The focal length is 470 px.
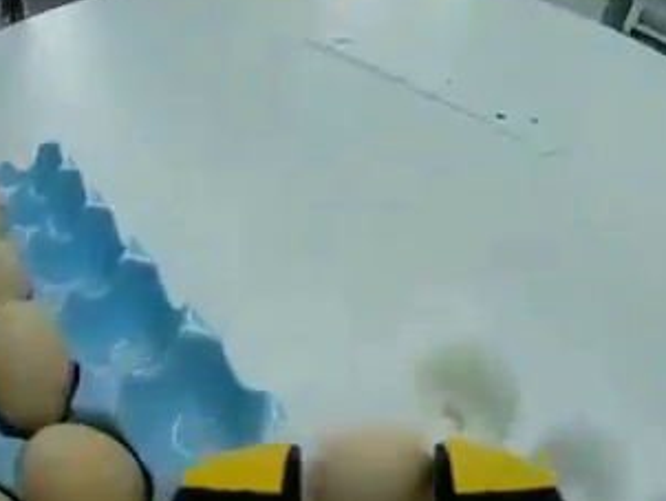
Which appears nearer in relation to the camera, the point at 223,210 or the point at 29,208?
the point at 29,208

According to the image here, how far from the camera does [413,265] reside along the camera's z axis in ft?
0.82

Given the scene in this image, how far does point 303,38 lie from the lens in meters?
0.48

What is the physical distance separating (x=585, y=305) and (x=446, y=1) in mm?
606

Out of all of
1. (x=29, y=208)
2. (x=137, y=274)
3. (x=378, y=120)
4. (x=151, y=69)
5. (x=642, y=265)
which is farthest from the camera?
(x=151, y=69)

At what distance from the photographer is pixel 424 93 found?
40.0 cm

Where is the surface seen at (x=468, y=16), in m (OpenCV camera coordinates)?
(0.197, -0.346, 0.603)

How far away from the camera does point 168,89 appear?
1.269ft

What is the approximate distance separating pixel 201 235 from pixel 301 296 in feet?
0.23

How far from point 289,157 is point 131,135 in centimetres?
13.1

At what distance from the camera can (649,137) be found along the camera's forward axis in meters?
0.39

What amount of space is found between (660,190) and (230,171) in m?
0.35

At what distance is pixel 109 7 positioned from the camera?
58.6 centimetres

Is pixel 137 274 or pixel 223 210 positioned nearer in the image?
pixel 137 274

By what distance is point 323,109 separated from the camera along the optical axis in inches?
14.49

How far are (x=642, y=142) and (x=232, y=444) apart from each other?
446mm

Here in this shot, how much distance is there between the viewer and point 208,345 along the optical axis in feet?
0.54

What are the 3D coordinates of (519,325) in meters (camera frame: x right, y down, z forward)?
(0.095, 0.039, 0.223)

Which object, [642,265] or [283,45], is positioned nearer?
[642,265]

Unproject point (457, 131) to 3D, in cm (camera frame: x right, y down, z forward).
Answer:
(10.0, -9.6, 35.5)

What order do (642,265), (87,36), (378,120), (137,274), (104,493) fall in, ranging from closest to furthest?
(104,493), (137,274), (642,265), (378,120), (87,36)

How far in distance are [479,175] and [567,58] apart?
355mm

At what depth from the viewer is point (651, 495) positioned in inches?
4.79
